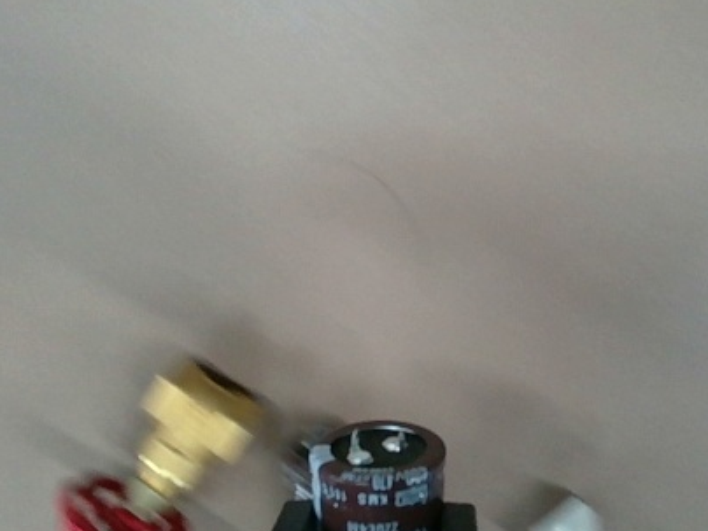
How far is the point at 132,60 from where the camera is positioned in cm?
23.6

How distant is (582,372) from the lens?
9.47 inches

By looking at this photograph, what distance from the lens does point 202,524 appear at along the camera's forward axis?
11.04 inches

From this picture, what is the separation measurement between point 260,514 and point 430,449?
15.0cm

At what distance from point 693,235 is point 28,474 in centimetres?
27.4

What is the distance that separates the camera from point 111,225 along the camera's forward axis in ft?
0.827

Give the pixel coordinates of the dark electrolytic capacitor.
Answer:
(379, 488)

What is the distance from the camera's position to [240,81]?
0.763 ft

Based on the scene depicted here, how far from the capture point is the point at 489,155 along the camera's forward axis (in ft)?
0.743

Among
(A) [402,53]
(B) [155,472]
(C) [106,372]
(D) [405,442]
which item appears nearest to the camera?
(D) [405,442]

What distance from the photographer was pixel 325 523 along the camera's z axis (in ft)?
0.473

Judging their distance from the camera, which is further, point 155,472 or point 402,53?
point 155,472

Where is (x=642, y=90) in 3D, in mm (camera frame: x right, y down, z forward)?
(93, -56, 214)

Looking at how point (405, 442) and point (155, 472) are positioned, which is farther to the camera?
point (155, 472)

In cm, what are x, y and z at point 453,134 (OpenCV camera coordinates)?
(3.3, -4.3, 22.7)

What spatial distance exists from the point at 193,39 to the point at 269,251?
74 millimetres

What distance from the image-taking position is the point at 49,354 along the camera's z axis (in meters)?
0.269

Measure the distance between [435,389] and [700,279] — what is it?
0.335ft
